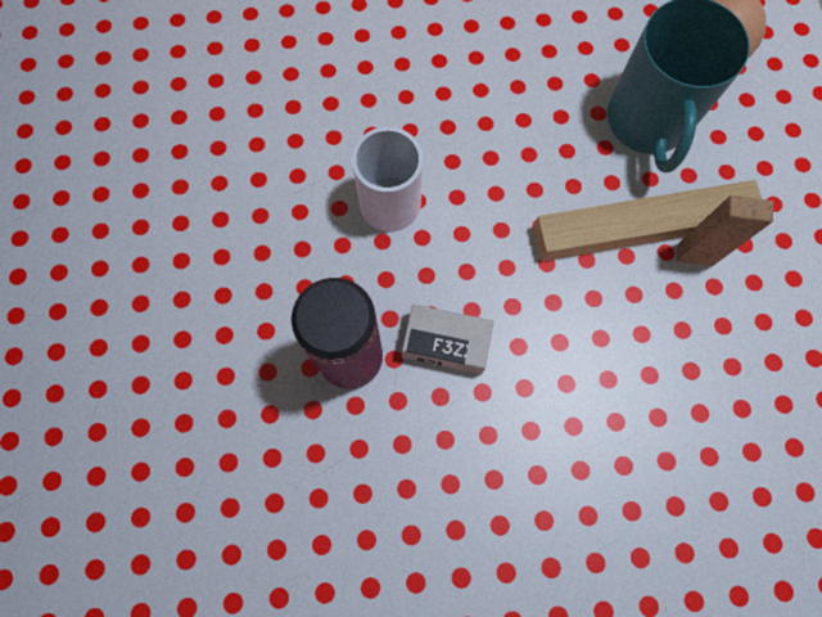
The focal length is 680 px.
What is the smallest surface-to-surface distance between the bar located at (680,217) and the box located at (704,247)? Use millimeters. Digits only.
5
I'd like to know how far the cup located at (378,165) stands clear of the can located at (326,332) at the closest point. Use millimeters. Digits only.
85
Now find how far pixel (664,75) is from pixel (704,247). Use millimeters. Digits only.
136
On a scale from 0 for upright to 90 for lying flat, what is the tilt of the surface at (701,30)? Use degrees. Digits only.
0
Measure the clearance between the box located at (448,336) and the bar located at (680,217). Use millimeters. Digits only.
73
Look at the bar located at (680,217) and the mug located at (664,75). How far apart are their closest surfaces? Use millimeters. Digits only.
18
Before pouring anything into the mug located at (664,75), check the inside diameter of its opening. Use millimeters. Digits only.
77
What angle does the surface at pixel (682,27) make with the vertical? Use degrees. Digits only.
0
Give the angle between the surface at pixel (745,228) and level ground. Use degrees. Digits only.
90
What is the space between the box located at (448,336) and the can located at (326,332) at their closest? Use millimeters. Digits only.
15
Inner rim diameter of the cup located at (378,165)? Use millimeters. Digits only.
47
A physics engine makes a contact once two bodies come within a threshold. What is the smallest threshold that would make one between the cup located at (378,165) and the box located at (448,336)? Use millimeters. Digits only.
73
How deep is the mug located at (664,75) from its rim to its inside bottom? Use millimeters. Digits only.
101
